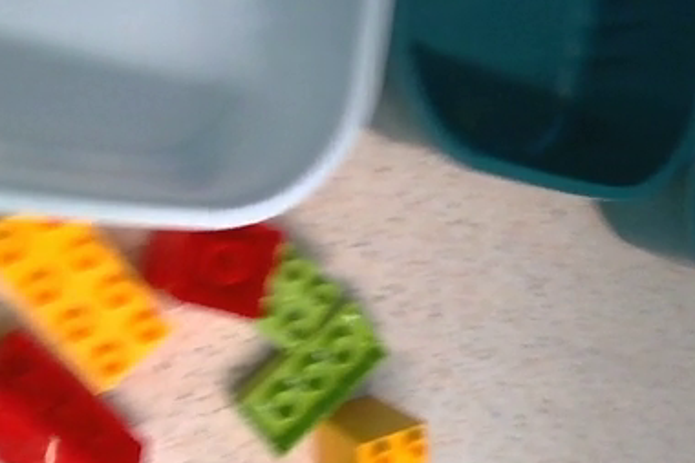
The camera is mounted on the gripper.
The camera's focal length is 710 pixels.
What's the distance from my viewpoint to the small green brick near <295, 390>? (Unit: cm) 28.1
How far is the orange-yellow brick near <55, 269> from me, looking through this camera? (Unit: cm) 21.9
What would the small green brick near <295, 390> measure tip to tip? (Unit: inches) 2.4
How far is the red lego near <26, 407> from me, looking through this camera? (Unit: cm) 21.3
